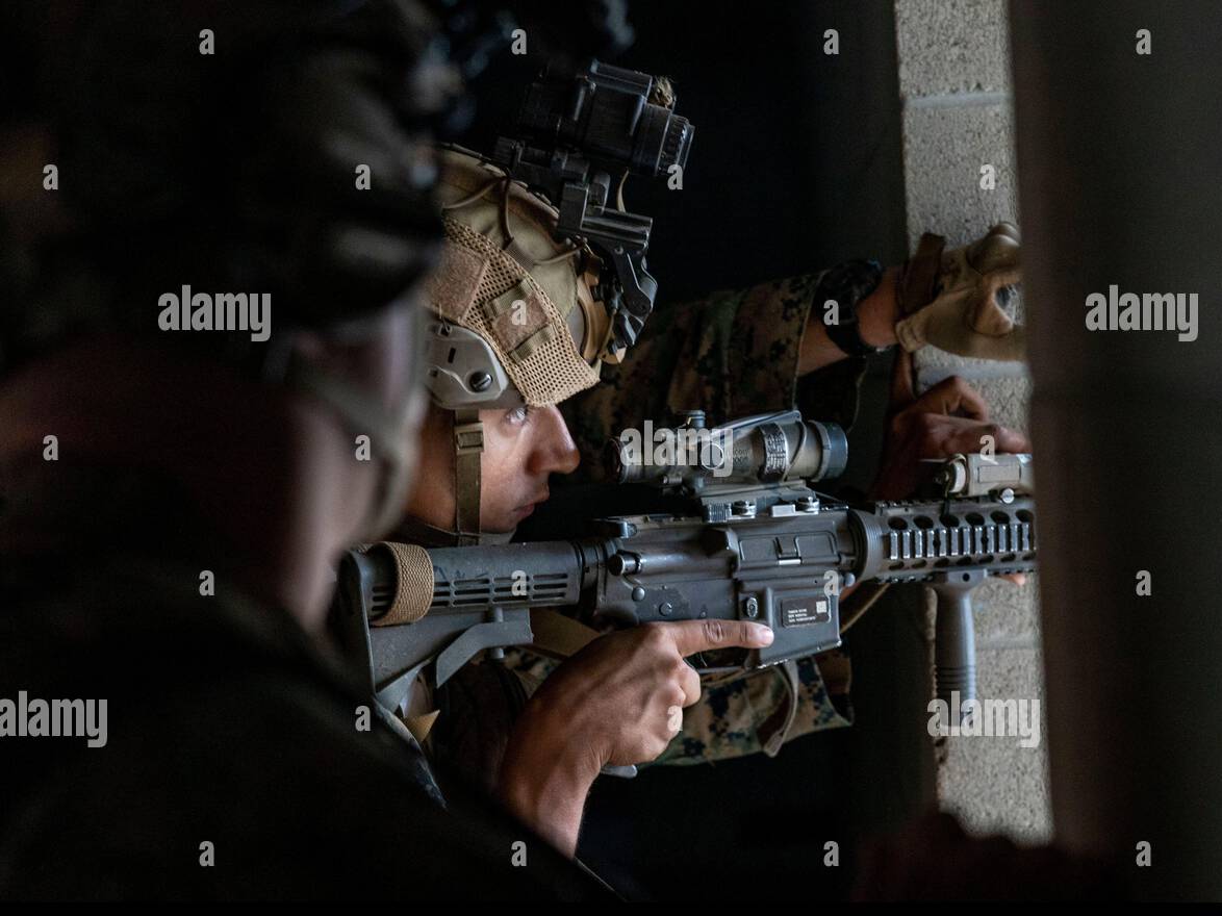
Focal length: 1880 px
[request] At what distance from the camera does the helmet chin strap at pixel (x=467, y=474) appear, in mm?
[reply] The helmet chin strap at pixel (x=467, y=474) sits about 1421 mm away.
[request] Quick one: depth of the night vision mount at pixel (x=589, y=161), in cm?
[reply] Looks like 137.2 cm.
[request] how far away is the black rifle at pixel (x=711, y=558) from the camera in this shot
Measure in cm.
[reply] About 143.7 cm from the camera.
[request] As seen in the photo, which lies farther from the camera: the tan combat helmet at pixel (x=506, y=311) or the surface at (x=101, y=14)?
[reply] Looks like the tan combat helmet at pixel (x=506, y=311).
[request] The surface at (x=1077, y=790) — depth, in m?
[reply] About 0.836 m from the camera.
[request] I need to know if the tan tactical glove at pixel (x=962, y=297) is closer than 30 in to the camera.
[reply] no
